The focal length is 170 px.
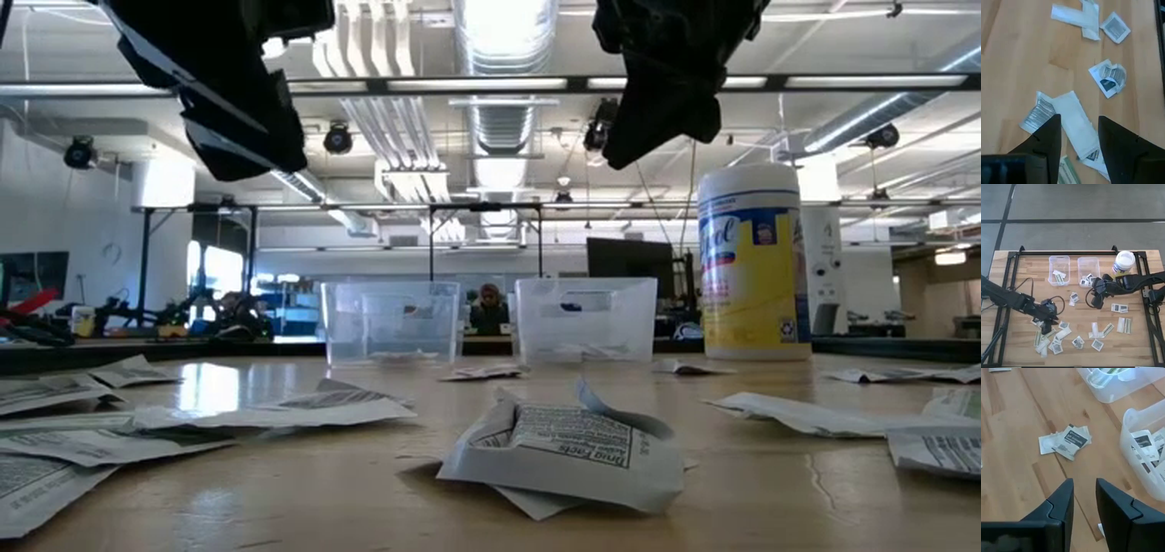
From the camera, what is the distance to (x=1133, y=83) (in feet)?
0.982

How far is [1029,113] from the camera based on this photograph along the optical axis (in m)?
0.214

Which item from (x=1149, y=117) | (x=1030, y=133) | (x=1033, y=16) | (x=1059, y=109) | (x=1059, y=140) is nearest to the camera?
(x=1059, y=140)

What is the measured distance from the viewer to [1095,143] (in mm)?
233

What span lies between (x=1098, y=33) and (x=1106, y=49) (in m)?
0.033

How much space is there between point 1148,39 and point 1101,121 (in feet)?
1.053

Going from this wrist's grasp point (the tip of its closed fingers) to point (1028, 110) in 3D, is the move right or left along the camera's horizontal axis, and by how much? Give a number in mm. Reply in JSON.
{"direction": "left", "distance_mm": 64}

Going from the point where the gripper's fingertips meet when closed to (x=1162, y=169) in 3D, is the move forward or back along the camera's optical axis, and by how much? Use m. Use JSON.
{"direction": "back", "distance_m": 0.062}

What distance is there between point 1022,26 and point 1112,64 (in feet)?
0.530

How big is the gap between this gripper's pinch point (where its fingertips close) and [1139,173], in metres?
0.054

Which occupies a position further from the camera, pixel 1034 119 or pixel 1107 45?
pixel 1107 45

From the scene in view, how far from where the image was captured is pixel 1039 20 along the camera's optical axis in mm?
266

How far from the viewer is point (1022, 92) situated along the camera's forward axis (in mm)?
220

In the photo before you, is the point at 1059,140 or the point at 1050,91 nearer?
the point at 1059,140

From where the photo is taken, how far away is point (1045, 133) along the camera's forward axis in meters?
0.077

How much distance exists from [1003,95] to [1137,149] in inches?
7.28

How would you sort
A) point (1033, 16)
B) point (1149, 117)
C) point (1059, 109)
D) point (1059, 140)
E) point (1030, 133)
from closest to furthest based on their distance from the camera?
point (1059, 140)
point (1030, 133)
point (1059, 109)
point (1033, 16)
point (1149, 117)

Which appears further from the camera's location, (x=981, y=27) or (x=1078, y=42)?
(x=1078, y=42)

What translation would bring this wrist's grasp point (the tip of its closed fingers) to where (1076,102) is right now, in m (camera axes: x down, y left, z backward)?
(-0.005, 0.001, -0.134)

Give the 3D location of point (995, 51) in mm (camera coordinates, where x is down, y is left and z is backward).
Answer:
(-56, 107, -223)

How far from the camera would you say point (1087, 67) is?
0.273 m

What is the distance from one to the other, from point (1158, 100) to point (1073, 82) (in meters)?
0.169

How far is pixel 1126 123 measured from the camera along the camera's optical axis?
0.268 metres

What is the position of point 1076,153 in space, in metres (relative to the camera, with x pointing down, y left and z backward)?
(0.082, -0.004, -0.221)

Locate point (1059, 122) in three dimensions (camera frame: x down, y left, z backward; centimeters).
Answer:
(1.7, 0.8, -9.4)

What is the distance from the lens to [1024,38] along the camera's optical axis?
24.6 centimetres

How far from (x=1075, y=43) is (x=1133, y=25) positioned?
154 millimetres
